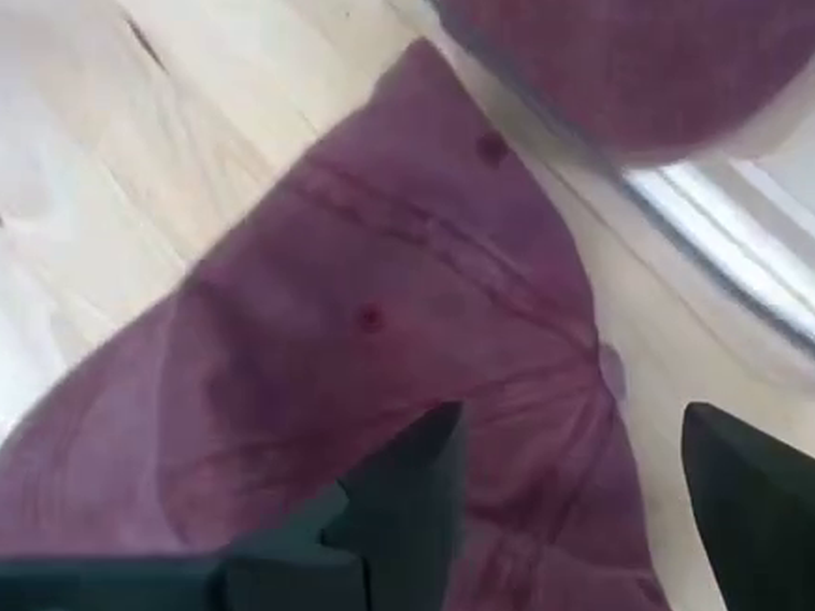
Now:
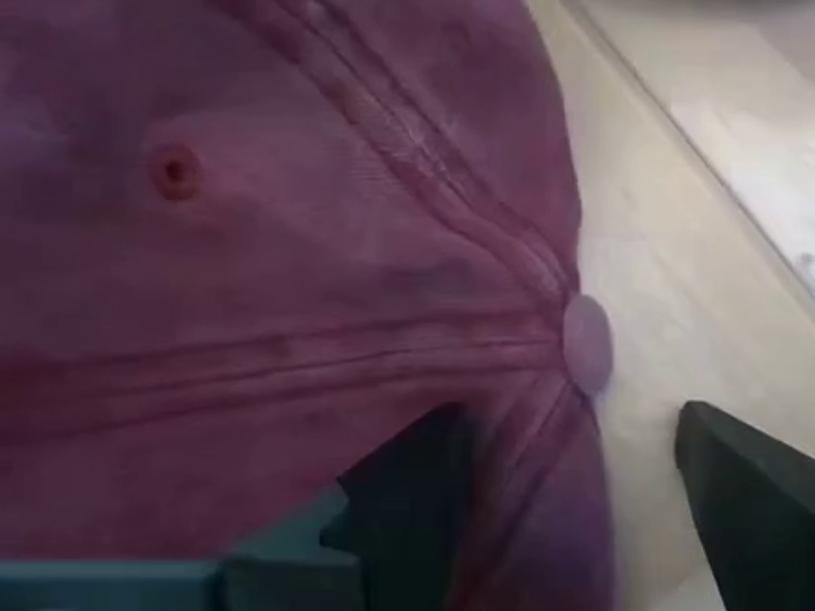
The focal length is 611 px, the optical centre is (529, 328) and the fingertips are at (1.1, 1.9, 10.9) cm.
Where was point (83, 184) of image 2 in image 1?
[330, 334]
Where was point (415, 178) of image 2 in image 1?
[495, 293]
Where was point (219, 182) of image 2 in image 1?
[394, 318]
